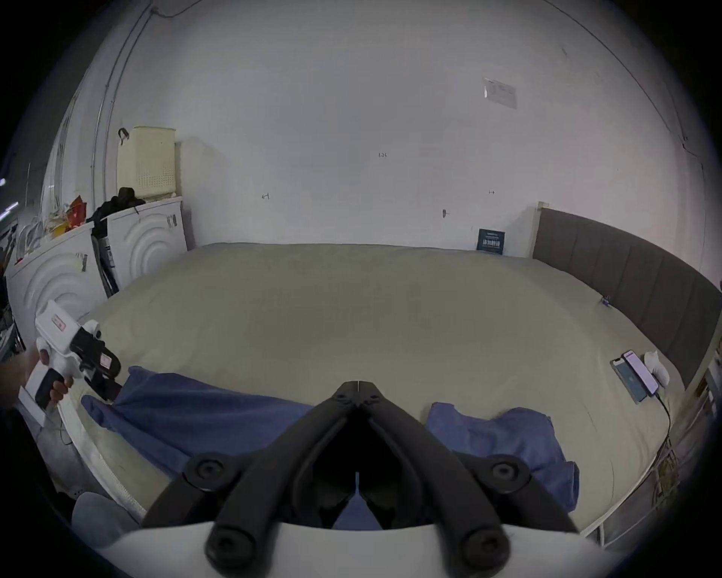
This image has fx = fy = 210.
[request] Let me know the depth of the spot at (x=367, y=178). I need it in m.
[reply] About 0.985 m.
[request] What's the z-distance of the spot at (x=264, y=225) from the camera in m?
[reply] About 1.118 m.
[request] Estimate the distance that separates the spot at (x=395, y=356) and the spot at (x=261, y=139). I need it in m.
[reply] About 1.248 m.
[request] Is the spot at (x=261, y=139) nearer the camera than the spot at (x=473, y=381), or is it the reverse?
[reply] The spot at (x=473, y=381).
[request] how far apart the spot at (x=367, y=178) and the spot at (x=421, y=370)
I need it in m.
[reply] About 0.960 m.
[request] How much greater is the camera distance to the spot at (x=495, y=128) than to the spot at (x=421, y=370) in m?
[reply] About 0.472 m.
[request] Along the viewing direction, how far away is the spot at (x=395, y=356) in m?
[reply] About 0.345 m.
